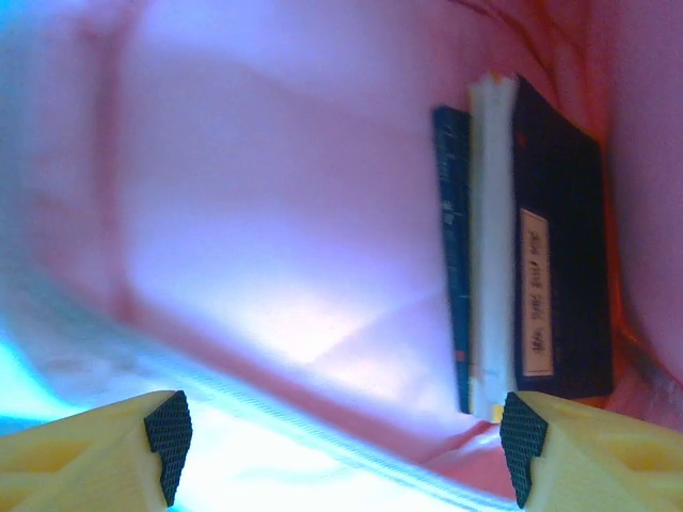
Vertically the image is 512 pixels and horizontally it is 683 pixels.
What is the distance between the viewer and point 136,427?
0.073 m

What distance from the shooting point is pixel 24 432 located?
0.071 meters

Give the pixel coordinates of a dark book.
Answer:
(560,245)

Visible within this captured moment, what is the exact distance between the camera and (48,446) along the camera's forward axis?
0.070 m

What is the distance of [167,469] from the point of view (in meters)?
0.084

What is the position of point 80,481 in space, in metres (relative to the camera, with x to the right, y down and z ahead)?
(-0.036, 0.031, 0.058)

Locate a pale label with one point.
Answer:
(534, 293)

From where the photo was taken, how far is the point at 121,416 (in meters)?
0.078

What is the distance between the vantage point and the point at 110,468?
0.064 m

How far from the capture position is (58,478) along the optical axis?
0.059m

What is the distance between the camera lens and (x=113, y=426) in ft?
0.241
